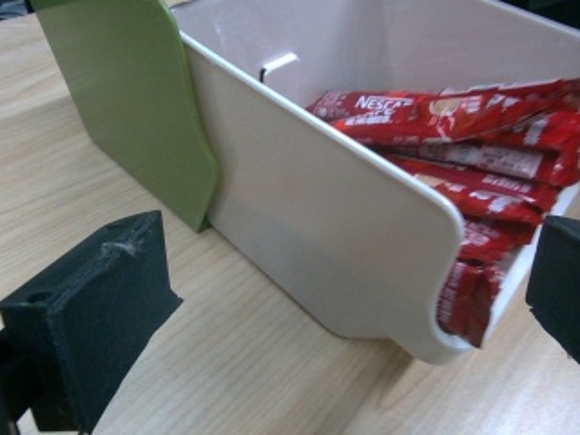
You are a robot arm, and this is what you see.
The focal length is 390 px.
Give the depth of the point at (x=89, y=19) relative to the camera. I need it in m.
0.172 metres.
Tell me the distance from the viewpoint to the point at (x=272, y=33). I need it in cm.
19.2 centimetres.
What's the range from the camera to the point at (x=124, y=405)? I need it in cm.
16.9 centimetres.
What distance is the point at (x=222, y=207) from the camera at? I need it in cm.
19.6 centimetres.
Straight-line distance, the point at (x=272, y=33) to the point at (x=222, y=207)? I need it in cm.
8.9 centimetres.
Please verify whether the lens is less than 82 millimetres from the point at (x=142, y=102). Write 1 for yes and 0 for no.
0
